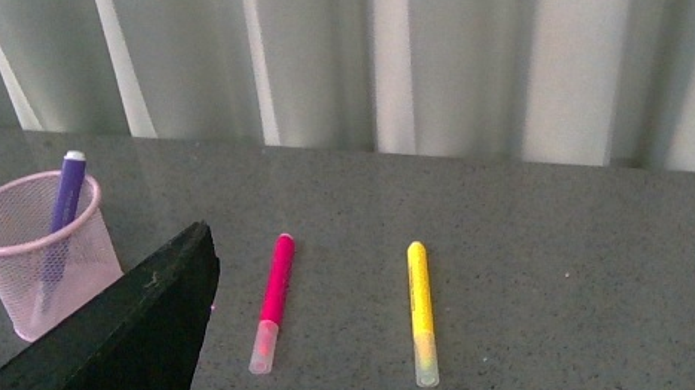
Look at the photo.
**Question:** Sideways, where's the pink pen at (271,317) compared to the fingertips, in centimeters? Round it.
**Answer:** Left: 11 centimeters

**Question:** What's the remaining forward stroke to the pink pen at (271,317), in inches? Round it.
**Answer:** 9 inches

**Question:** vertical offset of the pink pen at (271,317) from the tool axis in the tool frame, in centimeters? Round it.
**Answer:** Down: 29 centimeters

